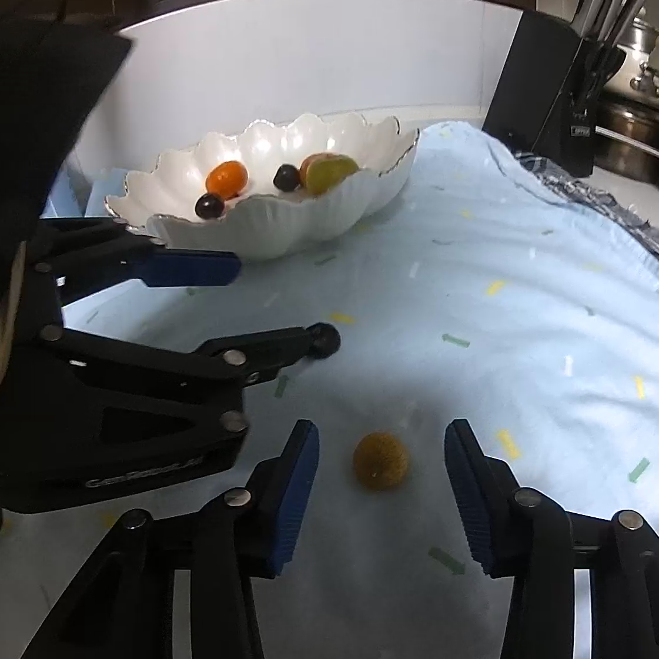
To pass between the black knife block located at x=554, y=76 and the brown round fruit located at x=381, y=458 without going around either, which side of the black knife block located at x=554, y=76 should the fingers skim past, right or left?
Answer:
left
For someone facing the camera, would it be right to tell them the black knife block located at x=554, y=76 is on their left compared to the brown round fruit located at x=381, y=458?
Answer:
yes
